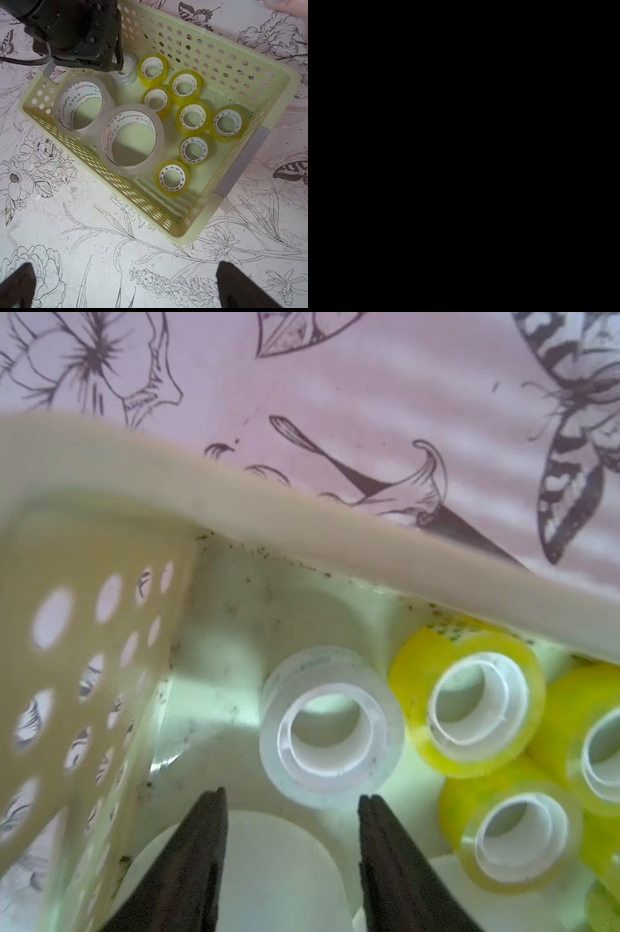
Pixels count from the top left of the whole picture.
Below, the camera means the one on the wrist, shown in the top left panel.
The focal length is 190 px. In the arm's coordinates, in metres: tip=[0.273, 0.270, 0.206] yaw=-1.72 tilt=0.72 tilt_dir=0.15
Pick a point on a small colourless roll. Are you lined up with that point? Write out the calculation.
Small colourless roll: pixel (126, 78)
Spot straight below the gripper: (161, 234)
Error right in the picture: about -0.049 m
Error up in the picture: about 0.240 m
Picture right, in the arm's axes = (cos(yaw), sin(yaw)) = (cos(-1.72), sin(-1.72)) = (-0.149, -0.989)
Picture up, in the arm's axes = (-sin(yaw), cos(yaw)) = (0.989, -0.149)
Move = error right * picture right + error up * picture up = -0.049 * (-0.149, -0.989) + 0.240 * (0.989, -0.149) = (0.245, 0.013) m
Target = tip + move = (0.273, 0.270) + (0.245, 0.013) = (0.518, 0.283) m
Length of the move = sqrt(0.245^2 + 0.013^2) = 0.245 m
Lined up (within 0.02 m)? 0.245 >= 0.02, so no
